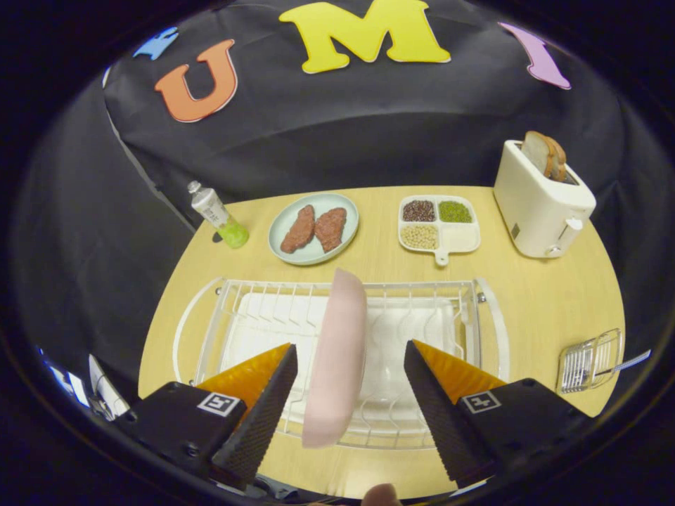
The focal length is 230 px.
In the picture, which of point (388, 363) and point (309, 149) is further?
point (309, 149)

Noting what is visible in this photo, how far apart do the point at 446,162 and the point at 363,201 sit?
0.265 metres

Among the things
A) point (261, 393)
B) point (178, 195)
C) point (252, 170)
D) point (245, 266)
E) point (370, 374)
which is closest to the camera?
point (261, 393)

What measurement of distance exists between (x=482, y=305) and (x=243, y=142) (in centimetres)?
71.9

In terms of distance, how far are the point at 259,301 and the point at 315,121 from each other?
0.497 m

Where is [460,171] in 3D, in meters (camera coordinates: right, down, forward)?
(0.341, -0.267, 0.530)

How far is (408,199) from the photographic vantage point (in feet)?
1.681

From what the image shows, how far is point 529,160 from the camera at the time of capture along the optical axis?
266 mm

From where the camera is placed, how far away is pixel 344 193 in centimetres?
60.6

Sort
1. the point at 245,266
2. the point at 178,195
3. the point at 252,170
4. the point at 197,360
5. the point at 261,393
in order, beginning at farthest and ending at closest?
the point at 178,195 > the point at 252,170 > the point at 245,266 > the point at 197,360 > the point at 261,393

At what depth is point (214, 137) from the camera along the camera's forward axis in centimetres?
50.8

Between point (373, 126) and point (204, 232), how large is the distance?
0.646m

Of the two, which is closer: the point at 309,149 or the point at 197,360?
the point at 197,360

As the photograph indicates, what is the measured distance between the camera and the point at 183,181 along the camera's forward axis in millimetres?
650

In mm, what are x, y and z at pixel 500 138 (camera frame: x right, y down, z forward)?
(424, -357, 403)

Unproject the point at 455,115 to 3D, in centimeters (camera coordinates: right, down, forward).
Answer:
(27.6, -38.9, 39.2)

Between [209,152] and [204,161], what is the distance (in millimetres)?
45

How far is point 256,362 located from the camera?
0.112m

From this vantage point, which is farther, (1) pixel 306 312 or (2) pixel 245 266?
(2) pixel 245 266

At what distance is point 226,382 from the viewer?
0.085 metres

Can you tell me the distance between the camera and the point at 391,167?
56.7 centimetres

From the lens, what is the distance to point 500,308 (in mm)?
290

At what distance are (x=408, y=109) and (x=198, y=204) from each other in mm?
528
